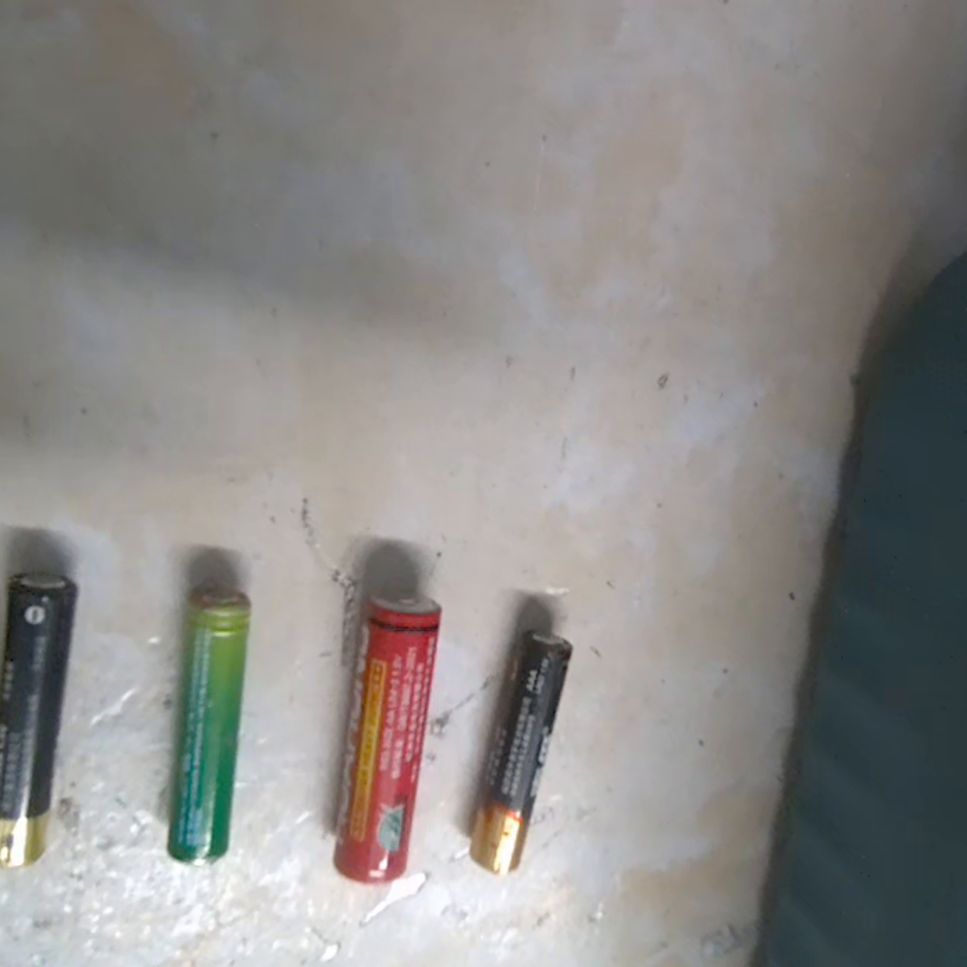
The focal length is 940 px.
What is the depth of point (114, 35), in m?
0.14
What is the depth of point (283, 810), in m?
0.17
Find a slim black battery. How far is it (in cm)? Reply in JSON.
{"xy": [38, 592], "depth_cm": 14.0}
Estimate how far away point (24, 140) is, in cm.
13.6
